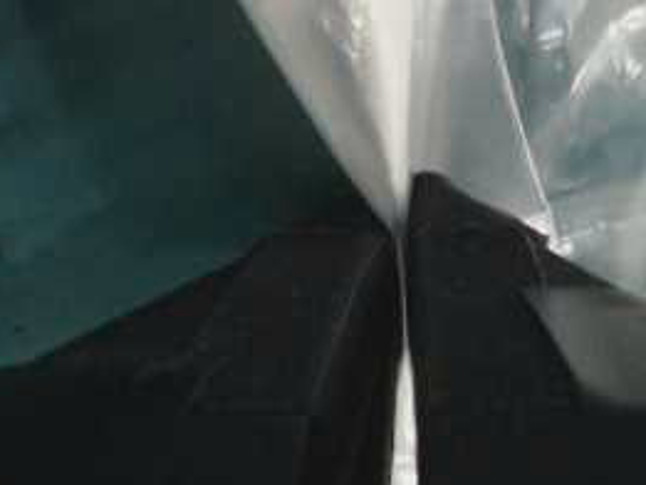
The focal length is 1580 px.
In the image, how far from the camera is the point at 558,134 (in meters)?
0.170

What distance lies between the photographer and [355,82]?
0.158 metres

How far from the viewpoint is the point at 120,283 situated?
0.138 metres

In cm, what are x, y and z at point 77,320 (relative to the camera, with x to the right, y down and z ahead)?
(-2.1, 0.7, 13.7)

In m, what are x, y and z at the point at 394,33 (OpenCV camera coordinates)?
(0.007, -0.021, 0.159)

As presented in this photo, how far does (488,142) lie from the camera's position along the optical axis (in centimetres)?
16.6

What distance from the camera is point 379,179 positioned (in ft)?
0.523

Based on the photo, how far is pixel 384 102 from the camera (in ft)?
0.522

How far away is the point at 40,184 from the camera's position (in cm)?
13.1

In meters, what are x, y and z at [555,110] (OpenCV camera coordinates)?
(0.025, -0.014, 0.169)

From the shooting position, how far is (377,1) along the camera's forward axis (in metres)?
0.158

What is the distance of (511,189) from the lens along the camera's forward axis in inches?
6.65

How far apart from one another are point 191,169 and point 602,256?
50 mm
